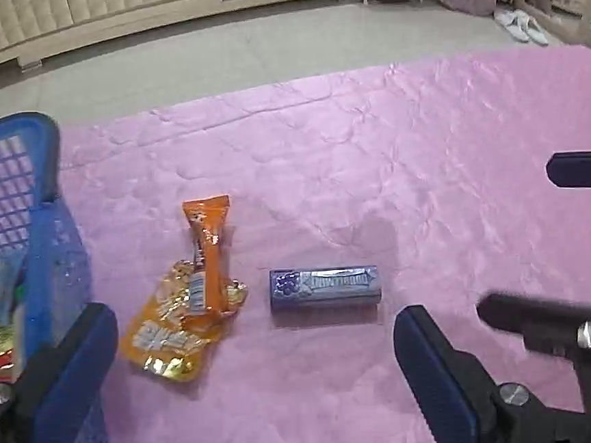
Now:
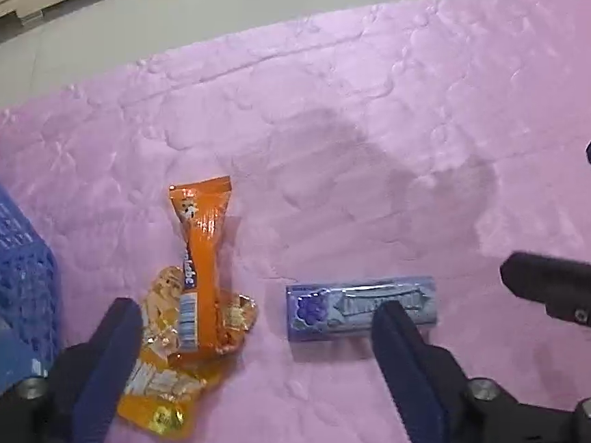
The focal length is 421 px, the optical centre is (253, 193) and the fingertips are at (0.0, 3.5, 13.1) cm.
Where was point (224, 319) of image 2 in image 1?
[224, 294]
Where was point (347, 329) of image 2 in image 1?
[314, 299]
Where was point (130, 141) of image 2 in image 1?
[148, 172]
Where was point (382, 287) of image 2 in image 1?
[340, 271]
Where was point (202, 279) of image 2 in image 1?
[209, 263]
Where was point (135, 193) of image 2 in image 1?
[153, 209]
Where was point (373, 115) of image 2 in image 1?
[336, 155]
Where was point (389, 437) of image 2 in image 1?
[350, 381]
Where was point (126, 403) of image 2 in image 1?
[145, 359]
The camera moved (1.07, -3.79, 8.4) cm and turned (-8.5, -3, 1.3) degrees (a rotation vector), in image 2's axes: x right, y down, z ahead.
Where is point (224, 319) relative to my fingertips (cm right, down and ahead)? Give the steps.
Match in image 1: (224, 294)
Lens distortion: small
Without the rotation = (224, 294) rotated by (8.5, 3, -1.3) degrees = (248, 230)
Parallax in y = 230 - 319 = -89 px
Pixels from centre = 230 - 193 = 37 px
Depth = (focal length * move down - pixels from centre * move ahead) / parallax = (421 * (-3.79) - 37 * 8.4) / (-89) = (-1595.59 - 310.8) / (-89) = -1906.39 / (-89) = 21.4 cm
Right of the camera ≈ -1.5 cm
Down from the camera ≈ 6.6 cm
From the fingertips = (right, down, depth) - fingertips = (-1.5, 6.6, 21.4) - (0.0, 3.5, 13.1) = (-1.5, 3.1, 8.3) cm
Between the fingers? no
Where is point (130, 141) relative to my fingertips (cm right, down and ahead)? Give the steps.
Match in image 1: (148, 172)
Lens distortion: small
Without the rotation = (148, 172) rotated by (8.5, 3, -1.3) degrees = (168, 111)
Parallax in x = 168 - 130 = 38 px
Pixels from centre = 168 - 253 = -85 px
Depth = (focal length * move right - pixels from centre * move ahead) / parallax = (421 * 1.07 - (-85) * 8.4) / 38 = (450.47 - (-714)) / 38 = 1164.47 / 38 = 30.6 cm
Right of the camera ≈ -9.2 cm
Down from the camera ≈ -3.9 cm
From the fingertips = (right, down, depth) - fingertips = (-9.2, -3.9, 30.6) - (0.0, 3.5, 13.1) = (-9.2, -7.4, 17.5) cm
Between the fingers? no
